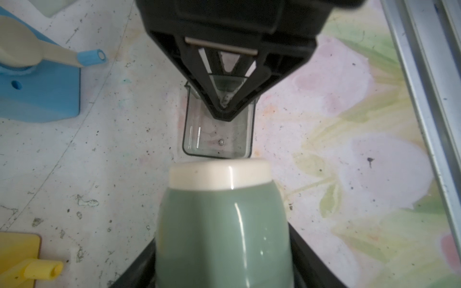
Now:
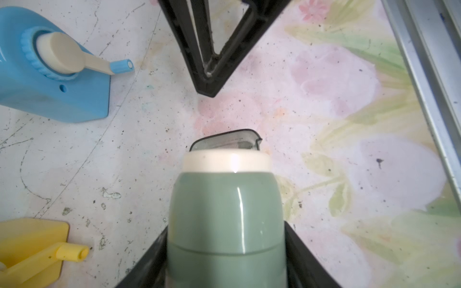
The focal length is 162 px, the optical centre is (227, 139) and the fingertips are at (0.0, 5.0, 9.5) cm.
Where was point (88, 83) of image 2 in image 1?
[50, 77]
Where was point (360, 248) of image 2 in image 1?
[349, 248]
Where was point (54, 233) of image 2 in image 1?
[23, 247]
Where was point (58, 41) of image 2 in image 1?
[3, 29]
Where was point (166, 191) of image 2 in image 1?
[149, 197]
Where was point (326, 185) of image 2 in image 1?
[316, 186]
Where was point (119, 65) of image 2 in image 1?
[89, 56]
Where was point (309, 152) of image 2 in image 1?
[300, 152]
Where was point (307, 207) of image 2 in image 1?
[298, 209]
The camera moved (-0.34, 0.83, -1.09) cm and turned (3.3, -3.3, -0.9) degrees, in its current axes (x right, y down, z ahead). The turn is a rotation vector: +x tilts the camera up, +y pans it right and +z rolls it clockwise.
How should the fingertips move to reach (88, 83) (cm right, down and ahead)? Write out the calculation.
Same point in image 1: (50, 77)
Lens distortion: small
With the camera's turn undone = (50, 77) rotated by (-3.3, 3.3, 0.9) degrees = (73, 88)
Shift in x = 73 - 88 = -15 px
Pixels from centre = 73 - 227 = -154 px
Depth = (focal length * move right - pixels from centre * move ahead) / shift = (162 * (-0.34) - (-154) * (-1.09)) / (-15) = (-55.08 - 167.86) / (-15) = -222.94 / (-15) = 14.9 cm
Right of the camera: about -12.9 cm
Down from the camera: about -4.9 cm
Offset = (right, down, depth) - fingertips = (-12.9, -4.9, 14.9) - (0.0, 5.0, 9.5) = (-12.9, -9.9, 5.4) cm
If I closed now, would that point be between the fingertips? no
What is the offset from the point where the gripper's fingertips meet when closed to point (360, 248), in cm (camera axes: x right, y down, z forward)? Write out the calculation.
Same point in image 1: (349, 248)
Lens distortion: small
With the camera's turn undone = (349, 248) rotated by (-3.3, 3.3, 0.9) degrees = (368, 270)
Shift in y = 270 - 248 = 22 px
Pixels from centre = 270 - 139 = 131 px
Depth = (focal length * move down - pixels from centre * move ahead) / shift = (162 * 0.83 - 131 * (-1.09)) / 22 = (134.46 - (-142.79)) / 22 = 277.25 / 22 = 12.6 cm
Right of the camera: about 10.4 cm
Down from the camera: about 8.0 cm
Offset = (right, down, depth) - fingertips = (10.4, 8.0, 12.6) - (0.0, 5.0, 9.5) = (10.4, 3.0, 3.1) cm
If I closed now, would that point be between the fingertips? no
